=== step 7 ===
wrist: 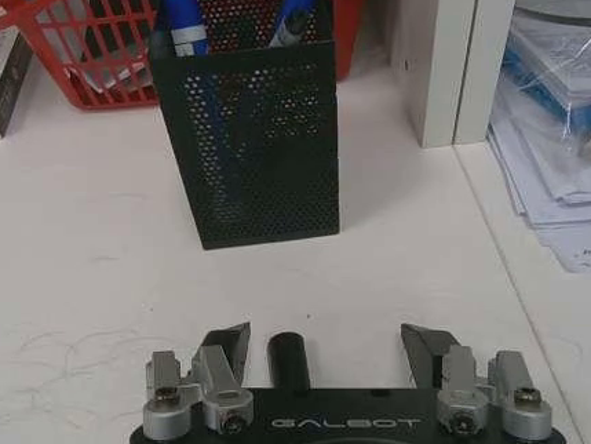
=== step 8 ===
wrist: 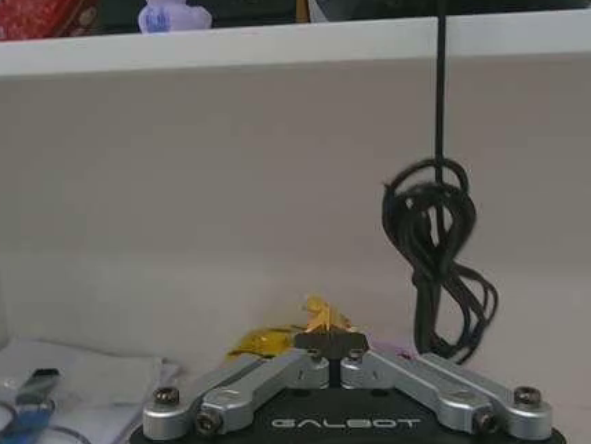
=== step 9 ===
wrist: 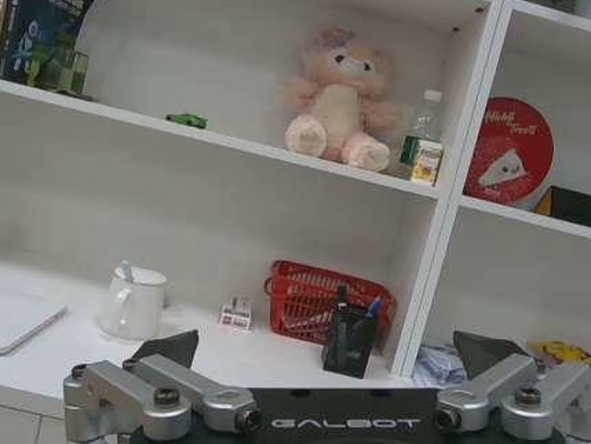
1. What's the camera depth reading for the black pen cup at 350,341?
Its depth is about 0.911 metres.
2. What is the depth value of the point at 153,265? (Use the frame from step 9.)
The camera is 1.195 metres from the point at 153,265.
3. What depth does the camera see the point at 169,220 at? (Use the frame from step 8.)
That's 0.568 metres.
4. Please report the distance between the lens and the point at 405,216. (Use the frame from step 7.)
The point at 405,216 sits about 0.285 metres away.
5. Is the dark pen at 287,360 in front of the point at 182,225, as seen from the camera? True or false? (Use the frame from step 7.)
True.
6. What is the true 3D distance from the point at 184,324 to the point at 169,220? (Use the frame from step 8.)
I'd say 0.120 metres.
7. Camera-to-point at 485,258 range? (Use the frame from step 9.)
The depth is 1.201 metres.
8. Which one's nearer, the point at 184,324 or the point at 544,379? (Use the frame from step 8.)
The point at 544,379 is nearer the lens.
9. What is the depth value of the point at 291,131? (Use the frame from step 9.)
It's 0.974 metres away.
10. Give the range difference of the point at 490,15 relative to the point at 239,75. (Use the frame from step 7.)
0.053 metres farther.
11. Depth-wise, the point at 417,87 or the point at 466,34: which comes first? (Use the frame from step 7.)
The closer one is the point at 466,34.
